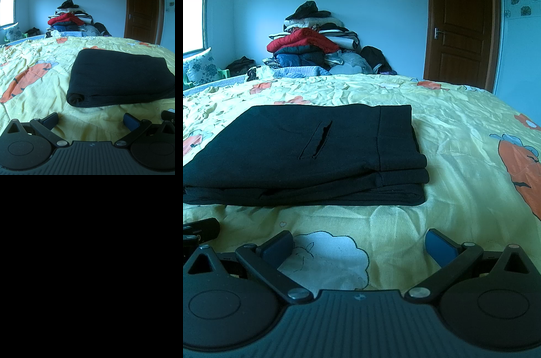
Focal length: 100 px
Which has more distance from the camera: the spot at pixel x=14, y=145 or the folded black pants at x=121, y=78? the folded black pants at x=121, y=78
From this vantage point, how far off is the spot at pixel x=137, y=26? about 73.9 in
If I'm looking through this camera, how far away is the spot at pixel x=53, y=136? about 2.6 in
